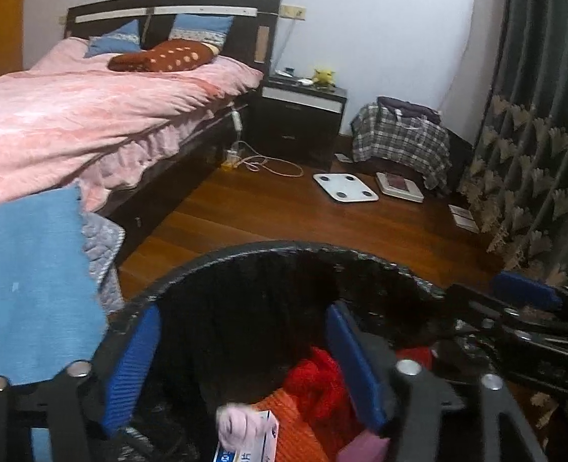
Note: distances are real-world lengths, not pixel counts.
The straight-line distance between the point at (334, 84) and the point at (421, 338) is 1.9 m.
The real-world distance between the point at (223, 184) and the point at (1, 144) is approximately 1.1 m.
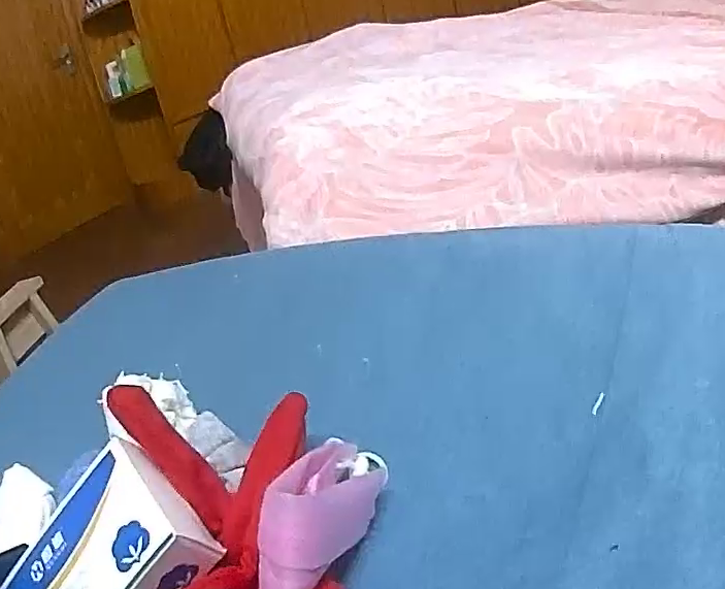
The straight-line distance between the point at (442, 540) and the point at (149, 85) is 3.1 m.
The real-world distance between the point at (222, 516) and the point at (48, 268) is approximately 3.2 m.
